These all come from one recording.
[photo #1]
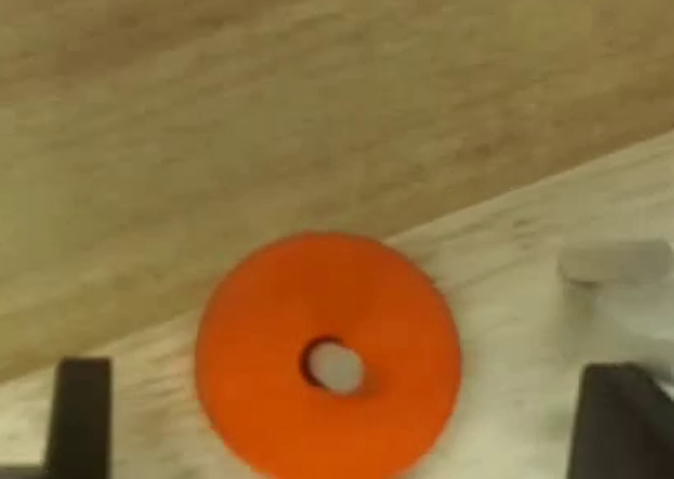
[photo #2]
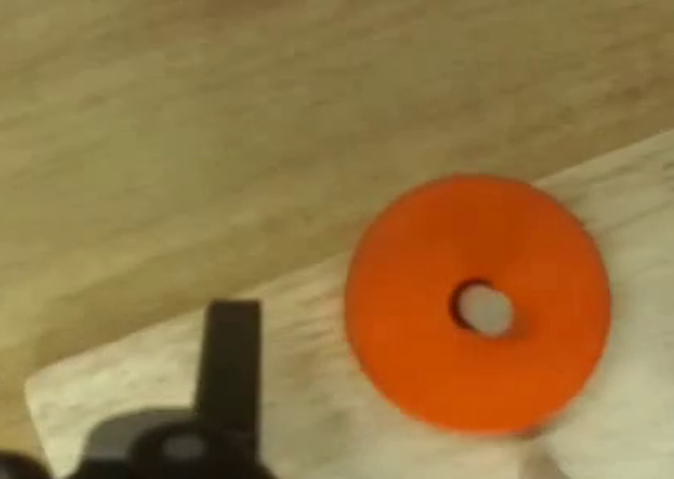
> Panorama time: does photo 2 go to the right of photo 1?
No.
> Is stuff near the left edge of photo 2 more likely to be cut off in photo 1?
Yes.
